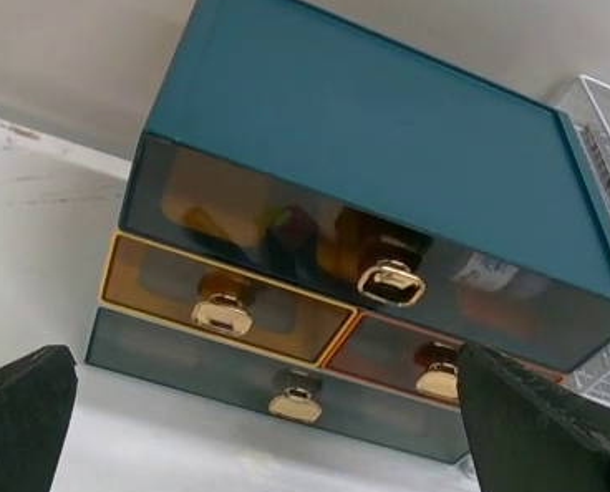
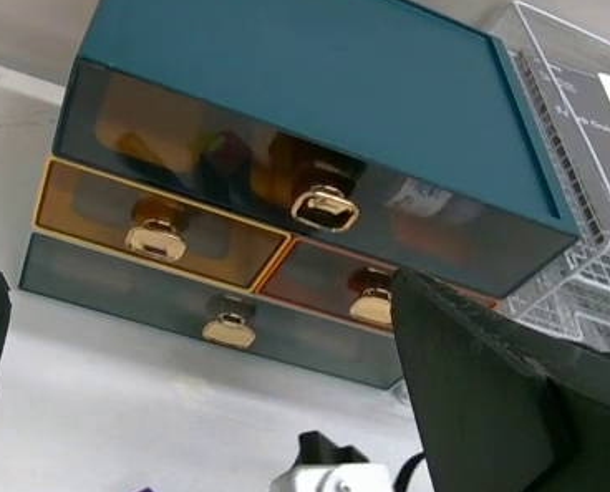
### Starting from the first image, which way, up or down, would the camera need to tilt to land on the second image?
Down.

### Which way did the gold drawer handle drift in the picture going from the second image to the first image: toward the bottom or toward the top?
Toward the bottom.

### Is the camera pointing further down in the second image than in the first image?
Yes.

